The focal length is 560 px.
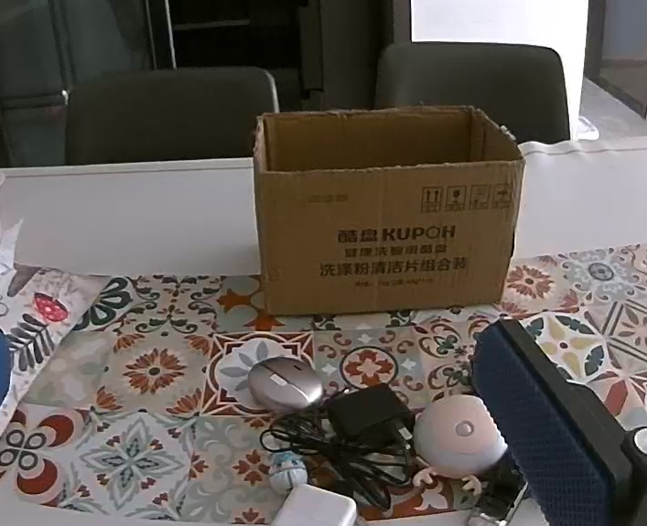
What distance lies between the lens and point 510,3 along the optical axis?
147.7 cm

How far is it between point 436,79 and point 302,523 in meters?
0.837

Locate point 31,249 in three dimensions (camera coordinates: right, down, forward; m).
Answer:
(-0.353, -0.007, 0.621)

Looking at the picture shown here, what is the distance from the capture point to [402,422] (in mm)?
401

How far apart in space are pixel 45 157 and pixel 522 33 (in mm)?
1666

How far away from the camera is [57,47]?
5.153 ft

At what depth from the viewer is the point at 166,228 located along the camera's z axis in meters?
0.666

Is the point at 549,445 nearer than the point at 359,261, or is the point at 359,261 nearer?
the point at 549,445

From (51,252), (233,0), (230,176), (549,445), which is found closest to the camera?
(549,445)

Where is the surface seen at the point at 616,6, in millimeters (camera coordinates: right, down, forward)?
(1992, -1551, 3058)

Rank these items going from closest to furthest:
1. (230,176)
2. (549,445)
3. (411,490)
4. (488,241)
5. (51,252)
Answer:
(549,445)
(411,490)
(488,241)
(51,252)
(230,176)

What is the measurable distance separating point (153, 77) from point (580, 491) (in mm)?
891

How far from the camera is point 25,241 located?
63.3 centimetres

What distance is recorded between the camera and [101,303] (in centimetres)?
54.4

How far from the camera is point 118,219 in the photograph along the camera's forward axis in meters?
0.680

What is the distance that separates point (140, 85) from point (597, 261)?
0.718 m

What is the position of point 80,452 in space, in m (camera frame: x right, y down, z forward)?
(-0.180, 0.154, 0.392)

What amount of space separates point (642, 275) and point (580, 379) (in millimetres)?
189

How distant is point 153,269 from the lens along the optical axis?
595 mm

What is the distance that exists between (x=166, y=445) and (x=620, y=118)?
3227 mm

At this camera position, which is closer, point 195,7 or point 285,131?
point 285,131

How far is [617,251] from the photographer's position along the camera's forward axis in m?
0.597

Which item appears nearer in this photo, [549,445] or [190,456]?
[549,445]
